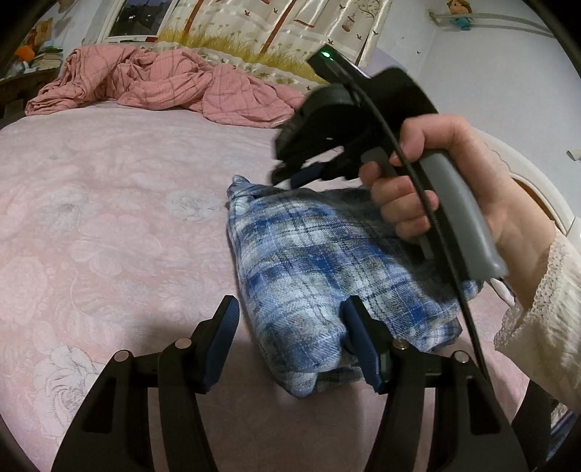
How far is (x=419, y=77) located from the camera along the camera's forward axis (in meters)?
1.067

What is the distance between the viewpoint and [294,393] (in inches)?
4.14

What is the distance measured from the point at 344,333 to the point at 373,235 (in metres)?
0.084

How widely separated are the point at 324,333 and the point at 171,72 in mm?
1011

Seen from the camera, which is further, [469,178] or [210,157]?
[210,157]

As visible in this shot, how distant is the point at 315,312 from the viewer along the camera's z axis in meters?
0.108

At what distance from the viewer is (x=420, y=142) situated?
105 mm

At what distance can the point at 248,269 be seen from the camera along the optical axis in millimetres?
144

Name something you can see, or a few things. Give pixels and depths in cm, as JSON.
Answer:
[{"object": "rumpled pink quilt", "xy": [163, 86], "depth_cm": 59.1}, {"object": "wide bed", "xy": [108, 225], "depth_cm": 15.6}]

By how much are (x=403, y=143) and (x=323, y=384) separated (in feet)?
0.508

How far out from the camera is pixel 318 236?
0.495 ft

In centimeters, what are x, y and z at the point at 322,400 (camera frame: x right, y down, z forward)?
(2.2, 10.0, 11.5)

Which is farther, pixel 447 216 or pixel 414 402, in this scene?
pixel 447 216

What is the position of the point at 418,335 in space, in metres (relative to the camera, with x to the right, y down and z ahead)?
(0.082, 0.059, 0.114)

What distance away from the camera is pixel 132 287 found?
126 mm

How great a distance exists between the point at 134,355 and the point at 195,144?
43.8 centimetres

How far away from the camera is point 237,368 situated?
116 mm

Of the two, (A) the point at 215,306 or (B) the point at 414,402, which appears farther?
(A) the point at 215,306
